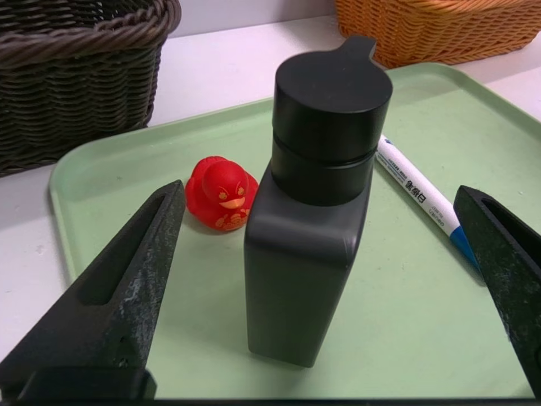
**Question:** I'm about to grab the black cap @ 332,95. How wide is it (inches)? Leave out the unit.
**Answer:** 1.3

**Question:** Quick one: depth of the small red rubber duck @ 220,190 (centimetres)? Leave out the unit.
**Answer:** 20.5

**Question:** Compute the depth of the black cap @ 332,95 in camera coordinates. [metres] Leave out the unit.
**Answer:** 0.089

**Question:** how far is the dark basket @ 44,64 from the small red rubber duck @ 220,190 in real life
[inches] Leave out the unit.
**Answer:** 4.2

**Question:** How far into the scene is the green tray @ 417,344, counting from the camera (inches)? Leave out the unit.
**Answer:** 7.5

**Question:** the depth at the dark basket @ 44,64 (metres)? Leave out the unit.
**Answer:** 0.178

